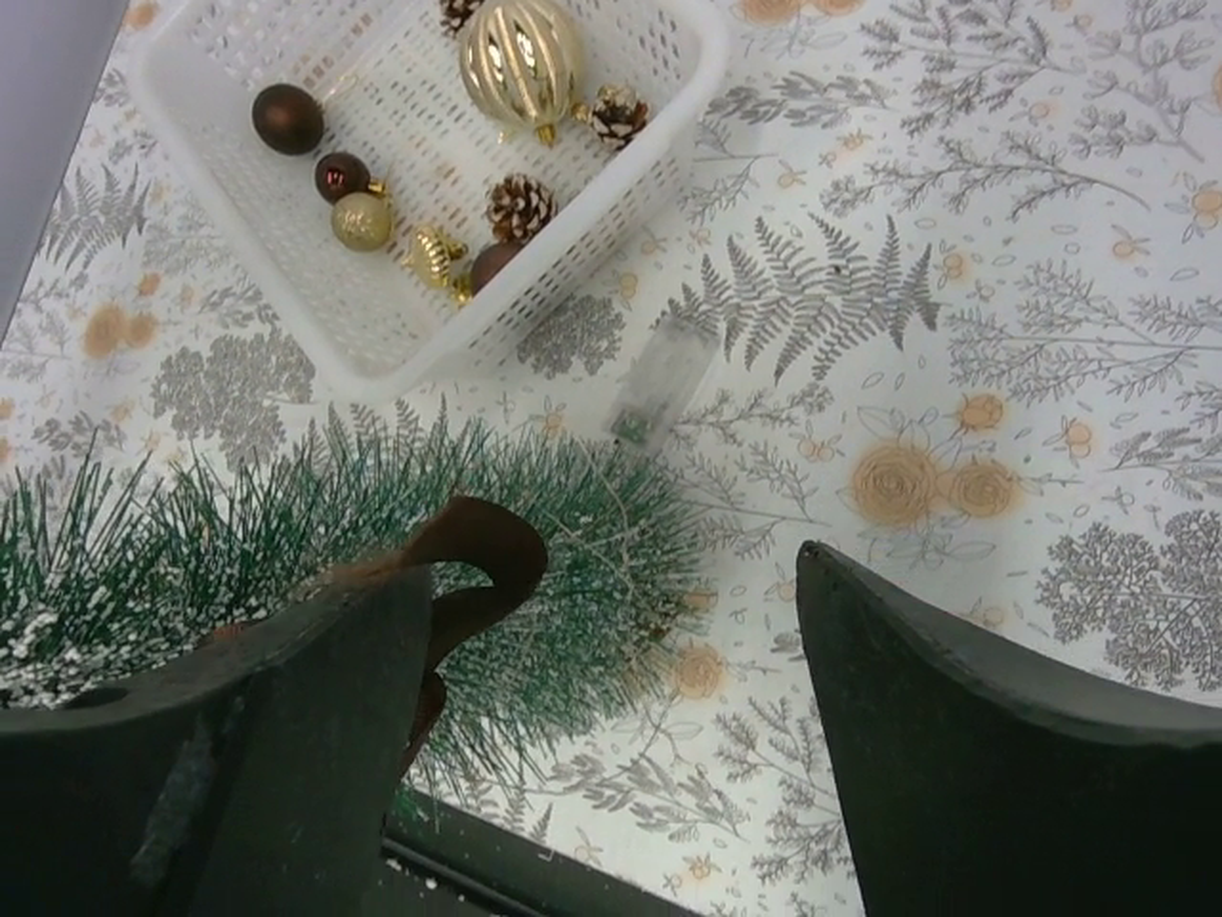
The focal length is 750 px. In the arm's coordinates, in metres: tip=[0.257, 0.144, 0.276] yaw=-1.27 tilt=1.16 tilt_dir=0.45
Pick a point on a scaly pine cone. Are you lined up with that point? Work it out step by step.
Scaly pine cone: pixel (524, 209)
Going straight down, the gripper lands at: (788, 627)
Error right in the picture ~ -0.128 m
Error up in the picture ~ 0.241 m
Picture right, in the arm's axes = (cos(yaw), sin(yaw)) = (cos(-1.27), sin(-1.27)) = (0.296, -0.955)
Picture up, in the arm's axes = (-sin(yaw), cos(yaw)) = (0.955, 0.296)
Move = error right * picture right + error up * picture up = -0.128 * (0.296, -0.955) + 0.241 * (0.955, 0.296) = (0.192, 0.194) m
Target = tip + move = (0.257, 0.144) + (0.192, 0.194) = (0.449, 0.338) m
Length of the move = sqrt(0.192**2 + 0.194**2) = 0.273 m
Lined up (within 0.02 m)? 0.273 >= 0.02, so no
